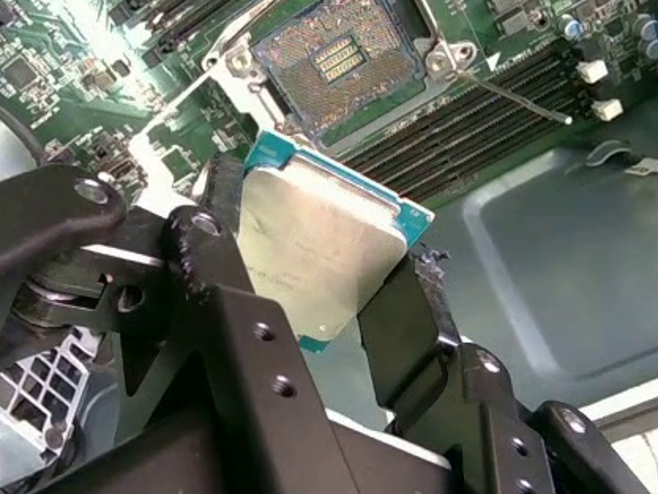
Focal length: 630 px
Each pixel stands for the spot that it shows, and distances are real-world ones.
Any idea how far point 2,155 is from point 37,441? Roughly is fine. Tell me briefly.

Somewhere around 142 mm.

At what distance from the camera does point 2,155 appear? Roughly is fine. Tell me briefly.

Its depth is about 300 mm.

For point 609,92 and point 93,226, whose distance to the camera is larger? Tell me briefly.

That's point 609,92.

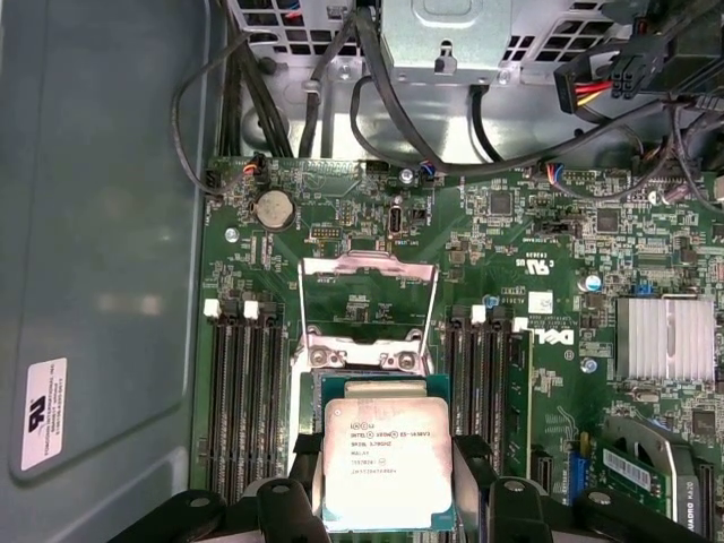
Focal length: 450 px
Any idea how far point 644,277 is from point 556,221? Roughly is fine. Tell me briefly.

Somewhere around 59 mm.

At what distance from the camera does point 181,342 appear? Roughly is fine. Tell me briefly.

Its depth is about 230 mm.

